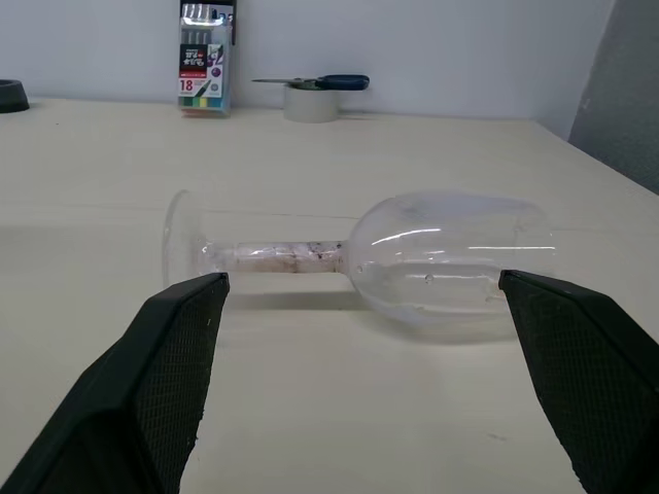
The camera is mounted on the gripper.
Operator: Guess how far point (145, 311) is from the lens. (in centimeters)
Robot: Somewhere near 7 cm.
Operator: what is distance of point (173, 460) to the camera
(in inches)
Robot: About 3 in.
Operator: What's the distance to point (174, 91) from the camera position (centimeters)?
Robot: About 66 cm from the camera.
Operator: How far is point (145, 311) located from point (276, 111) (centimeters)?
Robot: My estimate is 62 cm.
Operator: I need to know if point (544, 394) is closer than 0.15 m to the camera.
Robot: yes
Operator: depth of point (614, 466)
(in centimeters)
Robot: Approximately 6 cm.
